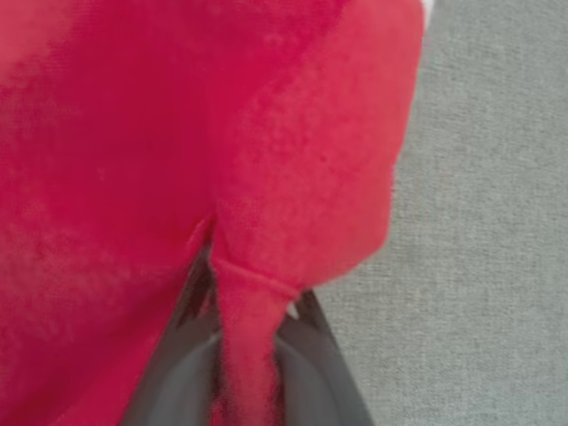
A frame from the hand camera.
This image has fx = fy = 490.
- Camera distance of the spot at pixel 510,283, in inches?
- 7.5in
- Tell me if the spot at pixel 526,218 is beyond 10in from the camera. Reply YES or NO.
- NO
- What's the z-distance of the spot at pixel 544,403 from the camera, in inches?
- 7.5in
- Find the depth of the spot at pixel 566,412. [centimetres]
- 19.4cm
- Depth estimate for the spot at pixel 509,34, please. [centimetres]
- 20.2cm
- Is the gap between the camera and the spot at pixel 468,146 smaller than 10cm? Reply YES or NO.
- NO
